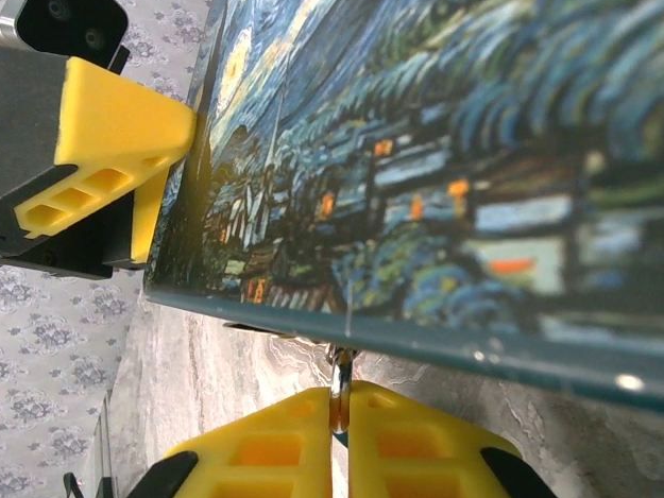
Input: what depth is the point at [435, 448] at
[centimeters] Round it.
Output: approx. 7 centimetres
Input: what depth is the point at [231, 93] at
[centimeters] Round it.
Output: approx. 10 centimetres
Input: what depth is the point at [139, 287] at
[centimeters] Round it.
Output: approx. 68 centimetres
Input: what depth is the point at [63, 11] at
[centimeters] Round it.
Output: approx. 17 centimetres
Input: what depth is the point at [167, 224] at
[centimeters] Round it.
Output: approx. 13 centimetres
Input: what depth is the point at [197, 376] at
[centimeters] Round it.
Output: approx. 31 centimetres
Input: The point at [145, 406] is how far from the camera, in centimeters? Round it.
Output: approx. 42 centimetres
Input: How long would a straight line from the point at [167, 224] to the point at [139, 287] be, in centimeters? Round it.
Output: approx. 62 centimetres
